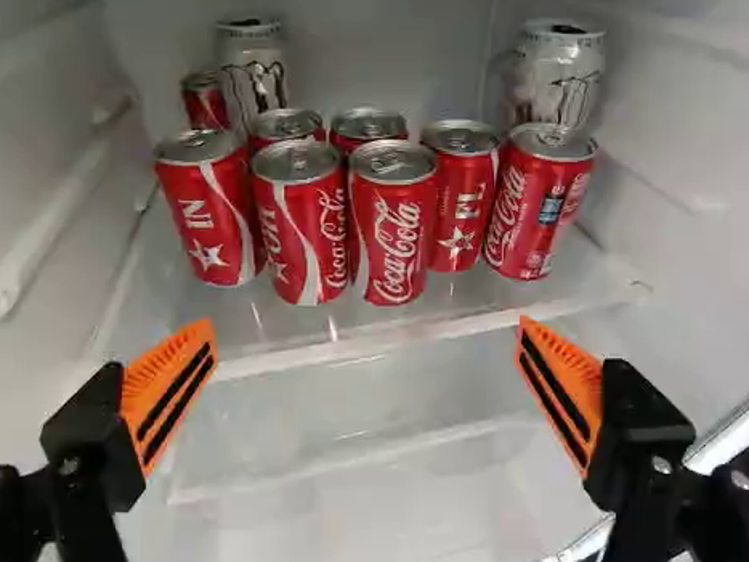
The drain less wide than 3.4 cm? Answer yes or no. No drain in this image.
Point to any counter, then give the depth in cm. Not in frame.
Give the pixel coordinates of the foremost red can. (393,227)
